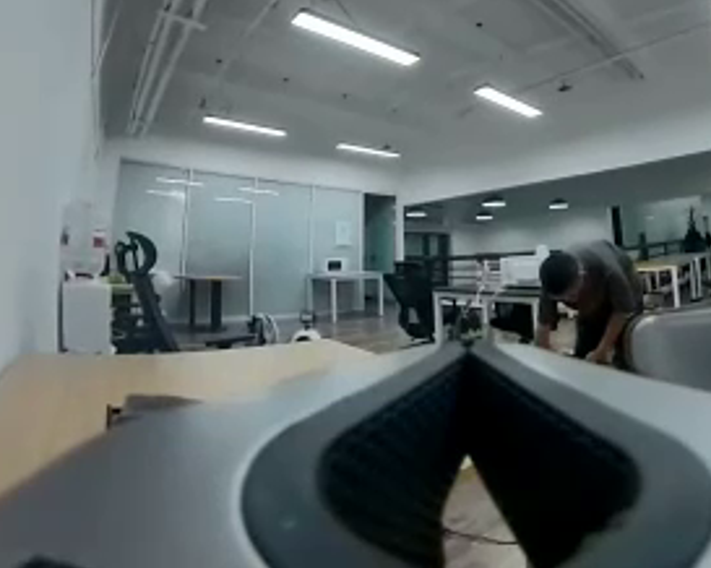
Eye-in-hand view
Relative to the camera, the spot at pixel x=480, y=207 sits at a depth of 5.46 m.
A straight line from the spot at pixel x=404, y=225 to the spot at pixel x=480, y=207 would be 1.16 m long.
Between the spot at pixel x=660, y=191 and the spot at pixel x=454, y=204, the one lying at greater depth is the spot at pixel x=454, y=204.
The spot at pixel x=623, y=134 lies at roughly 3.93 m from the camera.
